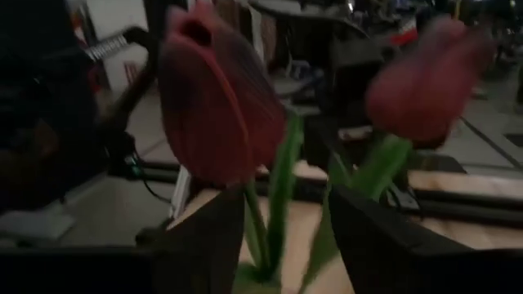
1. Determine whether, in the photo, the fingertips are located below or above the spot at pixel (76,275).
above
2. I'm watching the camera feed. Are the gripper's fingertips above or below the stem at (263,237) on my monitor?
above
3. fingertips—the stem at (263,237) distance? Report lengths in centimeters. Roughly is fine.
4
